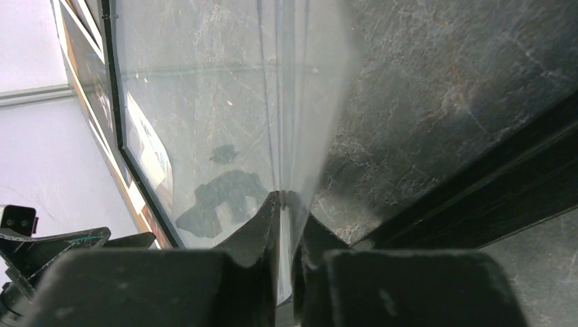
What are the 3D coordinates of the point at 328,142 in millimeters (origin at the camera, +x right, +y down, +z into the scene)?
(19, -10, 138)

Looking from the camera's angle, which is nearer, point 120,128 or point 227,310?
point 227,310

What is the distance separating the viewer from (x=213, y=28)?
177mm

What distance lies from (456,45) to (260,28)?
0.307ft

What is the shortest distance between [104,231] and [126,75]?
0.18 m

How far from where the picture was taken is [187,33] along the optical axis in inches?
7.98

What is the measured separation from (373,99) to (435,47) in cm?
2.8

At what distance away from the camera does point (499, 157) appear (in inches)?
3.41

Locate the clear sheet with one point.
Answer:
[218, 102]

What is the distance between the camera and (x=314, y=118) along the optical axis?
139 mm

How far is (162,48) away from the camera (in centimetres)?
24.2

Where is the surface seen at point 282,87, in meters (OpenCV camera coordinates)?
(-0.002, -0.039, 0.148)

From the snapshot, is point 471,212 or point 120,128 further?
point 120,128

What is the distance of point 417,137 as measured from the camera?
10.4cm

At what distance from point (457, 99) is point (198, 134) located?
200mm

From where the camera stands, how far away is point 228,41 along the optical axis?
170 millimetres

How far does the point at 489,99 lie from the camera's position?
8.4cm

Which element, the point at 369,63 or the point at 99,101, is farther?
the point at 99,101
